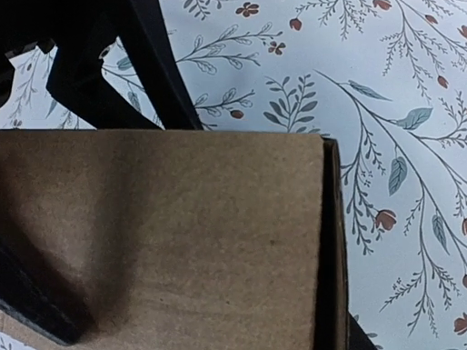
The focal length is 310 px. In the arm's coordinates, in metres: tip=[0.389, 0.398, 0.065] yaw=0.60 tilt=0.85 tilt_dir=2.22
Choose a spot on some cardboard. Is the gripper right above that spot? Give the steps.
Cardboard: at (198, 241)
Going straight down, the gripper lands at: (269, 306)
Error right in the image ≈ -0.010 m
Error up in the image ≈ 0.017 m
Image right, in the arm's axes = (cos(yaw), sin(yaw)) = (cos(0.60), sin(0.60)) = (0.825, 0.565)
Image up, in the arm's axes = (-sin(yaw), cos(yaw)) = (-0.565, 0.825)
Move = error right · image right + error up · image up = -0.010 · (0.825, 0.565) + 0.017 · (-0.565, 0.825) = (-0.018, 0.008) m
New position = tip + move = (0.389, 0.398) + (-0.018, 0.008) = (0.371, 0.406) m
Length of the move = √((-0.018)² + 0.008²) = 0.01970 m
Lined up (within 0.02 m)? 0.01970 < 0.02, so yes
